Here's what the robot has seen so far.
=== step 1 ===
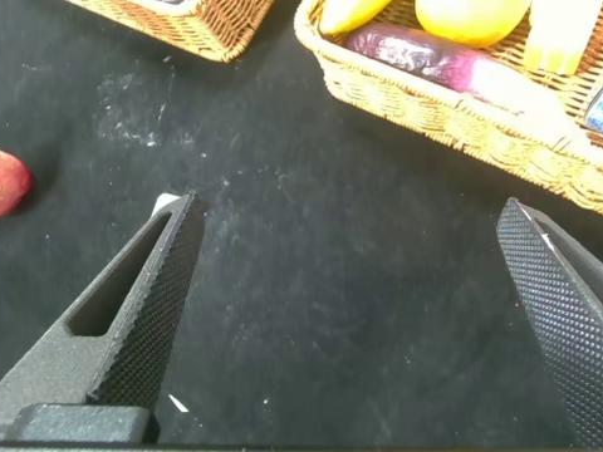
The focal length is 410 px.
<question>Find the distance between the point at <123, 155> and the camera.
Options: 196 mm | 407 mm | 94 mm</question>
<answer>407 mm</answer>
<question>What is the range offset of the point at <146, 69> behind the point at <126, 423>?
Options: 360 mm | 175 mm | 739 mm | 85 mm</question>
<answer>360 mm</answer>
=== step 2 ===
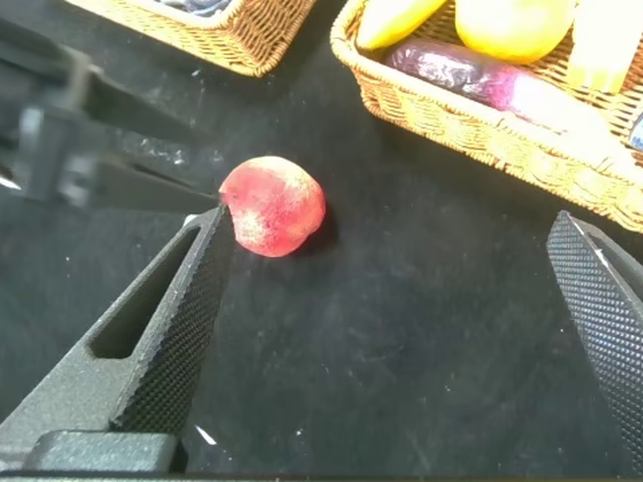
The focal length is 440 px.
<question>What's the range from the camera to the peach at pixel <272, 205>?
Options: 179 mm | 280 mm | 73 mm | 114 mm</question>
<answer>280 mm</answer>
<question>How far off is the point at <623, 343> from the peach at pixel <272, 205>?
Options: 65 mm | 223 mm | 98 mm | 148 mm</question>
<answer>223 mm</answer>
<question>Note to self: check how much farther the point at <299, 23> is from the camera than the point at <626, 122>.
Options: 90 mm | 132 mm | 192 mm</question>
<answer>132 mm</answer>
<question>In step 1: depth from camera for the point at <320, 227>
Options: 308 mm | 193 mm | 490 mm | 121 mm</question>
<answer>308 mm</answer>
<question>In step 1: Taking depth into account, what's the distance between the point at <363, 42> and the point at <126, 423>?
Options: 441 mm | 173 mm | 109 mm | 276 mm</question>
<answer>276 mm</answer>
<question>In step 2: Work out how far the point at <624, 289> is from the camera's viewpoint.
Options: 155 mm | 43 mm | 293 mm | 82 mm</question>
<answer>82 mm</answer>
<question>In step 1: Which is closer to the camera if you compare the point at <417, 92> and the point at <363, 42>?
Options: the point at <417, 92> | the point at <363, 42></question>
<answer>the point at <417, 92></answer>
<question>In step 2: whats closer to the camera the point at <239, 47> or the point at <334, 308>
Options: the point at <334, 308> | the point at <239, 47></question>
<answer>the point at <334, 308></answer>
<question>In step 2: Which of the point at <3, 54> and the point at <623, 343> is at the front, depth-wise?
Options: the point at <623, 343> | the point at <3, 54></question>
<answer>the point at <623, 343></answer>
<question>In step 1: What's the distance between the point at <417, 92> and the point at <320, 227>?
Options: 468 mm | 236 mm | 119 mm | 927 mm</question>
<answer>119 mm</answer>
